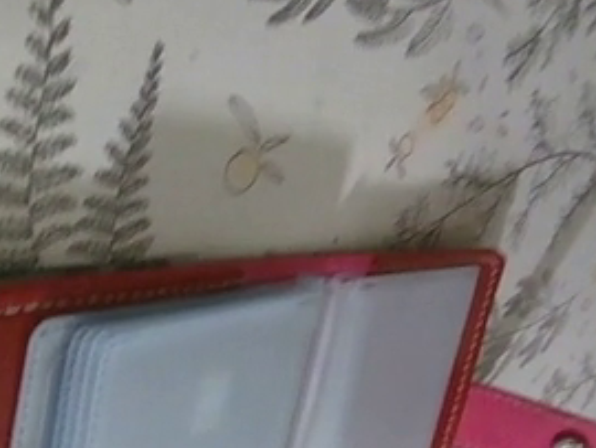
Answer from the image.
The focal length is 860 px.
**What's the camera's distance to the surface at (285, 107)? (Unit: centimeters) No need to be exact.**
Roughly 15 cm

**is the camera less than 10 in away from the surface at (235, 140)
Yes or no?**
Yes

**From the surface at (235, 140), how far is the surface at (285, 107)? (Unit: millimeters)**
Roughly 13 mm

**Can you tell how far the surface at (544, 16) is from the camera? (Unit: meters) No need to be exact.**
Roughly 0.22 m

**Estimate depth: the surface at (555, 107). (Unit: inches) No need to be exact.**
Roughly 10 in

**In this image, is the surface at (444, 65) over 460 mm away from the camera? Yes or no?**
No

